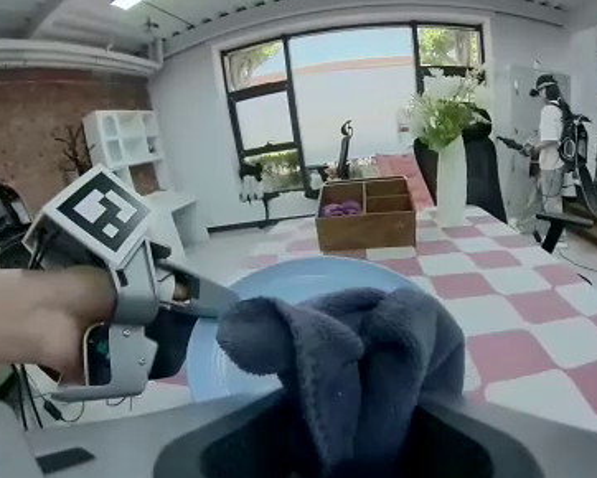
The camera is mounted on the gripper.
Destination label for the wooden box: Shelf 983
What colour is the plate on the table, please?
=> Light blue
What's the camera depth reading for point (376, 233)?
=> 1.5 ft from the camera.
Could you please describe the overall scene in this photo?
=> A hand-held gripper and a dark cloth are in the foreground, over a table with a checkered covering. The table also holds a round dish, a compartmented wooden box and a vase of flowers. Behind it are a large window, white shelves, and a person wearing a backpack.
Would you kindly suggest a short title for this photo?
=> Gripper at a checkered table
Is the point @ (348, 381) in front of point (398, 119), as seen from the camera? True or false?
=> True.
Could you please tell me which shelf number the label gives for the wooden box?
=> The label gives shelf 983 for the wooden box.
